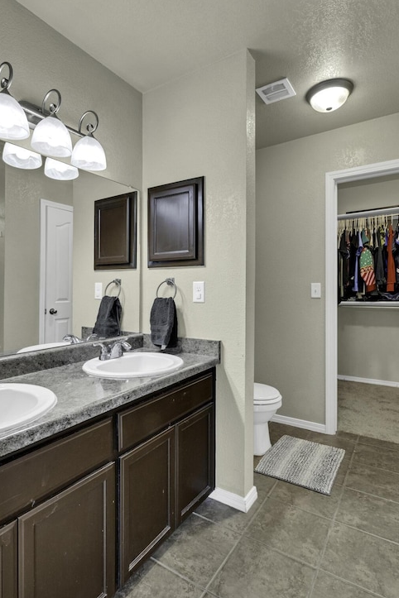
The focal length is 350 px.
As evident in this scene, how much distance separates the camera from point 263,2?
5.21 ft

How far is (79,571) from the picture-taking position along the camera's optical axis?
1179 mm

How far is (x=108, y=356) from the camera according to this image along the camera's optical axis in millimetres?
1847

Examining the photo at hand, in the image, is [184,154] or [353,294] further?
[353,294]

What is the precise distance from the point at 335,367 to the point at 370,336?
174 cm

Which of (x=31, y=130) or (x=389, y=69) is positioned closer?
(x=31, y=130)

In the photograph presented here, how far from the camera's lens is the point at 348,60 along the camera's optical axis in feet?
6.63

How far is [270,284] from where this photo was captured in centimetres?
319

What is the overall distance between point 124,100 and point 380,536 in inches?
111

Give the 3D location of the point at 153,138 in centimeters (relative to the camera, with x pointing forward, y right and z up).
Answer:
(225, -31, 106)

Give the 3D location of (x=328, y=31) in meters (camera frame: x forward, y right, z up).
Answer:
(1.78, 0.67, 1.39)

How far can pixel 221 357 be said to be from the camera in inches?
79.0

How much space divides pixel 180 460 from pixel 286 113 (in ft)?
8.08

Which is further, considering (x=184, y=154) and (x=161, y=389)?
(x=184, y=154)

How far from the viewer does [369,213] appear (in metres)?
3.96

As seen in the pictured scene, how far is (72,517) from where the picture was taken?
3.75 ft

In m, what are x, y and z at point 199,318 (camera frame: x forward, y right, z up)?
(2.08, -0.01, -0.11)

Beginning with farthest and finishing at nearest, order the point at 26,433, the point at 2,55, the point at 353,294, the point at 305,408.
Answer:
1. the point at 353,294
2. the point at 305,408
3. the point at 2,55
4. the point at 26,433

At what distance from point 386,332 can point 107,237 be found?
360 cm

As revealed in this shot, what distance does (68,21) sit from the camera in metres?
1.65

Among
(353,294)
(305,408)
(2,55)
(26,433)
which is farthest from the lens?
(353,294)

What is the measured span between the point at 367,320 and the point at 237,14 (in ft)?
12.1

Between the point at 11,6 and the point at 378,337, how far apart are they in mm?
4486
